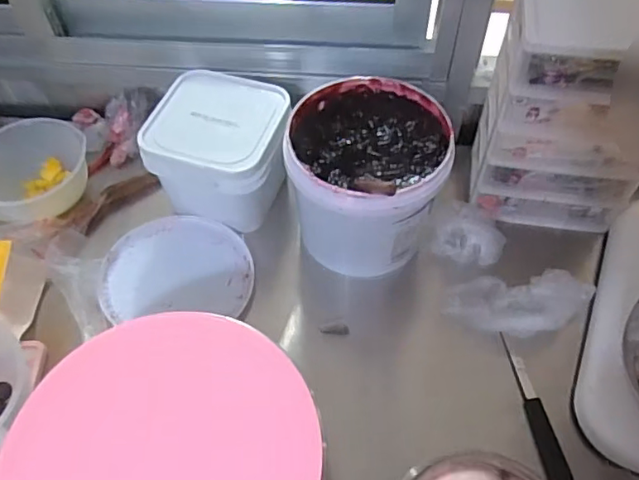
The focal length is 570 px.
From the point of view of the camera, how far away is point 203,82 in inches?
30.98

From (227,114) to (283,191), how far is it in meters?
0.14

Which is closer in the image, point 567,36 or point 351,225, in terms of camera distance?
point 567,36

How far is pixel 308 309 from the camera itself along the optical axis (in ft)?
2.73

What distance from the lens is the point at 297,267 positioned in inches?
32.82

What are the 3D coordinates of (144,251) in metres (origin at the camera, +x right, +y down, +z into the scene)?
(-0.241, 0.015, 0.779)

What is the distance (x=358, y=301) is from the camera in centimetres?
85.9

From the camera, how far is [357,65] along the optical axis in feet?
2.81

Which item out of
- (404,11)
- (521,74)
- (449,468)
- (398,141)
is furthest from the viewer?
(404,11)

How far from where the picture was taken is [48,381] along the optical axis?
55.6cm

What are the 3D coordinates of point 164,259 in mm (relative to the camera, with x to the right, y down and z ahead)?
(-213, 27, 775)

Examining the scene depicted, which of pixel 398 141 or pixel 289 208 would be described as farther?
pixel 289 208

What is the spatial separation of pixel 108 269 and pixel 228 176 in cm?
20.8

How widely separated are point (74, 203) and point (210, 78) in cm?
26.3

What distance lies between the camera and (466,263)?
2.520 ft

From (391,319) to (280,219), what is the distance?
23.7 centimetres

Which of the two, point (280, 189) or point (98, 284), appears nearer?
point (98, 284)

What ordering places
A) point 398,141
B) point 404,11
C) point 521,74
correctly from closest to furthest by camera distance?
1. point 521,74
2. point 398,141
3. point 404,11

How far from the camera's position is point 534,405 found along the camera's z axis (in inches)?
25.57

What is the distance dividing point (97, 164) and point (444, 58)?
53.5 centimetres

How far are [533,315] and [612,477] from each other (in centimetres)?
21.3

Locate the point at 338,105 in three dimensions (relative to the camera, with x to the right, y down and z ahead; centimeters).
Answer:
(2.5, -17.3, 72.8)

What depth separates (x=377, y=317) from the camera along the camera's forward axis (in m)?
0.87
